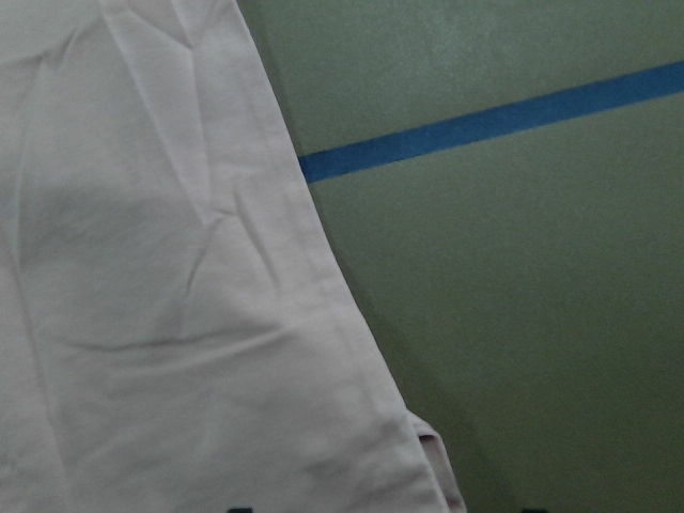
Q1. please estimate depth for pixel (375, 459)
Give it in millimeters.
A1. Depth: 151 mm.

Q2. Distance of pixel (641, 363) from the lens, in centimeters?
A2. Maybe 14.8 cm.

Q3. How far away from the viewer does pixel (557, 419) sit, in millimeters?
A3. 149 mm, roughly.

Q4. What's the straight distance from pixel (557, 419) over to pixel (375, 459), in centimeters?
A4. Roughly 5.6 cm.

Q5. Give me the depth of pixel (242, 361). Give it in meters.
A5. About 0.159 m from the camera.

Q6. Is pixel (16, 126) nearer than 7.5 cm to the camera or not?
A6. nope

